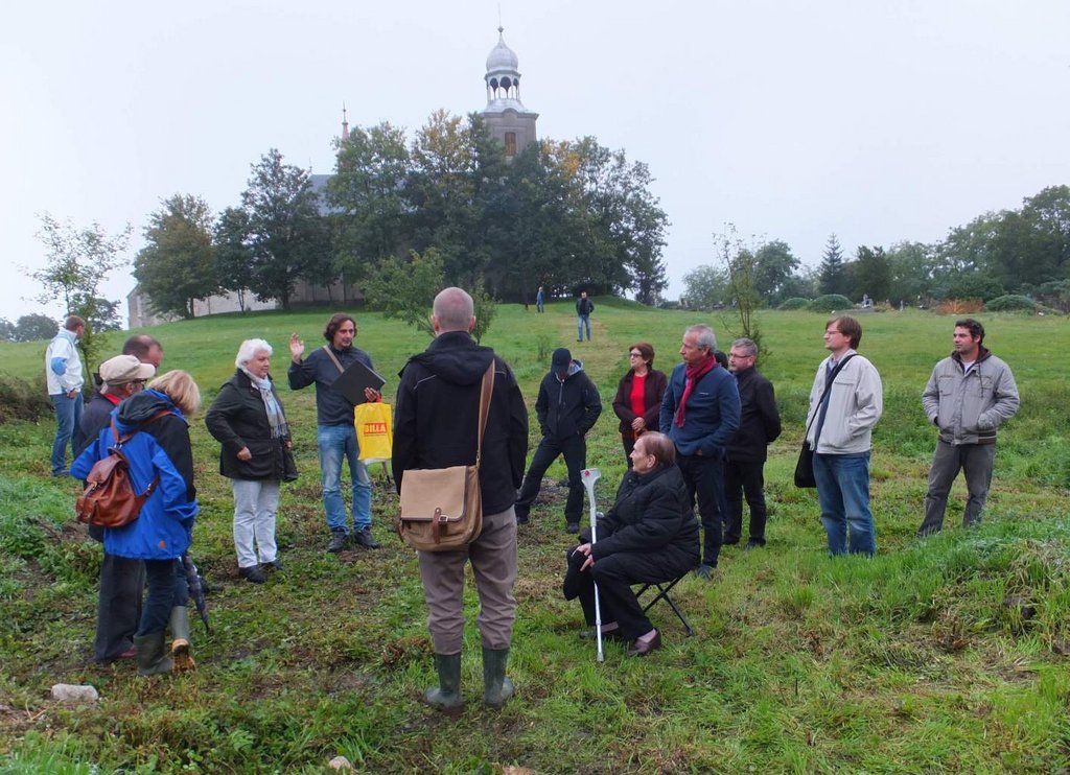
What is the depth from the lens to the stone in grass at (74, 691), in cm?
387.7
